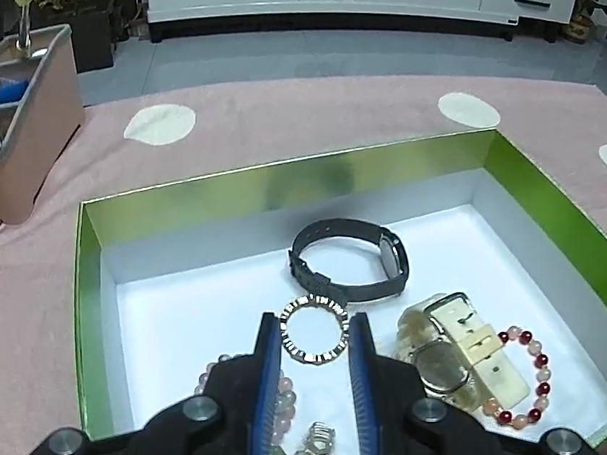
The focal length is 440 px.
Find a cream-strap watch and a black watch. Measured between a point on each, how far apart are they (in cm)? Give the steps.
Cream-strap watch: at (462, 361), depth ≈ 18.0 cm
Black watch: at (393, 258), depth ≈ 26.1 cm
Gap across the image ≈ 4.2 cm
Depth gap = 26.1 − 18.0 = 8.1 cm
Total distance = √(gap across the image² + depth gap²) = √(4.2² + 8.1²) = 9.1 cm
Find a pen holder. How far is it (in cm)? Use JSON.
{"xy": [1, 183], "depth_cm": 27.0}
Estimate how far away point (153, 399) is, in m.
0.209
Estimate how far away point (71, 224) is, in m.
0.301
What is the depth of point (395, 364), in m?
0.094
